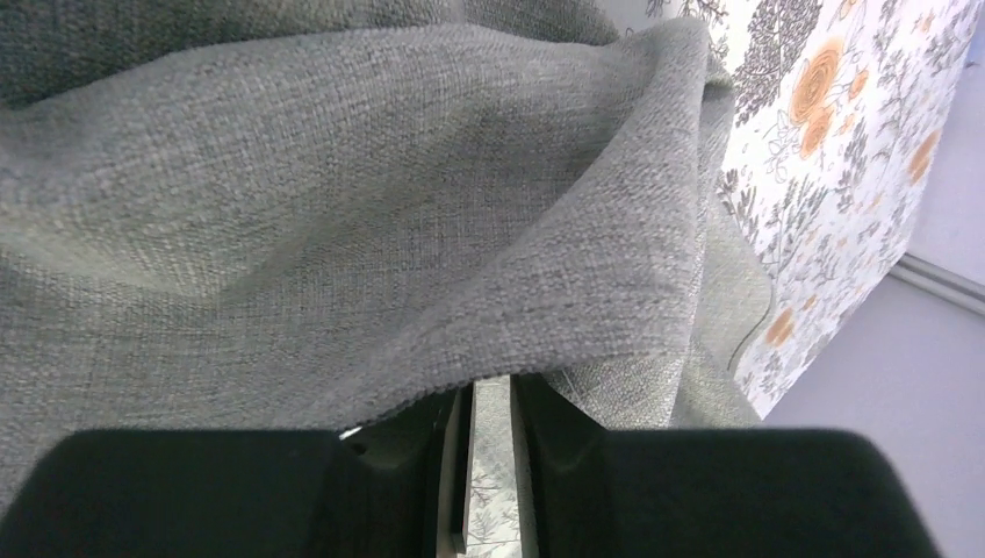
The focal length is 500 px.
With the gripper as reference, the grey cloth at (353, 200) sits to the left.
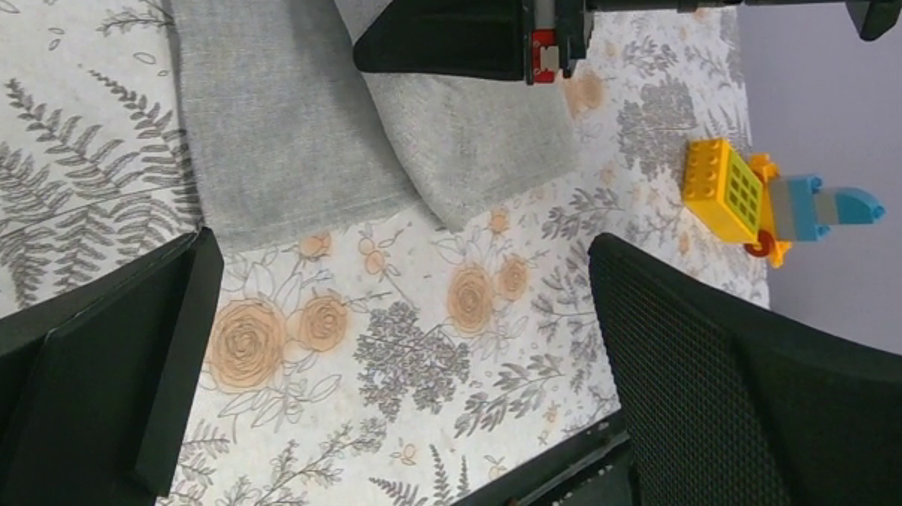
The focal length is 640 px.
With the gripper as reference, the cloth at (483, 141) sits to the right.
